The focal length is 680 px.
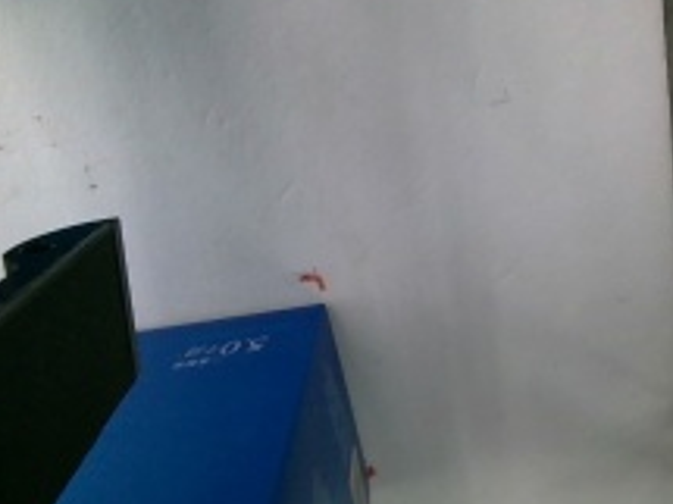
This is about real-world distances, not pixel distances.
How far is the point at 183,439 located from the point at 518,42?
0.174m

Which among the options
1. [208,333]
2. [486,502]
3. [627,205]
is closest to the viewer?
[627,205]

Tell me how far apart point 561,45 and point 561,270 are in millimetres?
88

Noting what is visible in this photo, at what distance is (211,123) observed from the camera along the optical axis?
0.259 m

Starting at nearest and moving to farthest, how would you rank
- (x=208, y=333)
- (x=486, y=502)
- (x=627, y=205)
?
1. (x=627, y=205)
2. (x=208, y=333)
3. (x=486, y=502)

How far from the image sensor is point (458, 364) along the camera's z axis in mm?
286

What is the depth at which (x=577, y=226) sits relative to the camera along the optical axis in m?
0.260

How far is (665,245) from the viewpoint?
0.259 metres

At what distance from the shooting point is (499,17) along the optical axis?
235 millimetres

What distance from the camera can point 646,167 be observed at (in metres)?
0.249

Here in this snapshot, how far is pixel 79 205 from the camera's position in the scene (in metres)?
0.276

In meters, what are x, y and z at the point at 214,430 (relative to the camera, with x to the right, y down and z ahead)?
(-0.036, 0.054, 0.212)

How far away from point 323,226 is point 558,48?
0.364ft

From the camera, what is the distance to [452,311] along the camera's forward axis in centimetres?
27.8

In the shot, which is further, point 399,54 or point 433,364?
point 433,364

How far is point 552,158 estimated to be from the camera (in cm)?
25.1

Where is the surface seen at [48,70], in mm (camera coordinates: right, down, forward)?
(-106, -67, 258)

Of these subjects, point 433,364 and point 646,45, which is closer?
point 646,45

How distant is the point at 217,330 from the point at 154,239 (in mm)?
44

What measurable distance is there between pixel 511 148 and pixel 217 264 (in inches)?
4.93

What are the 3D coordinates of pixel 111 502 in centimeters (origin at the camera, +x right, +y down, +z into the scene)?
(-6.0, 6.7, 19.0)

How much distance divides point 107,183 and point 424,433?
169 millimetres
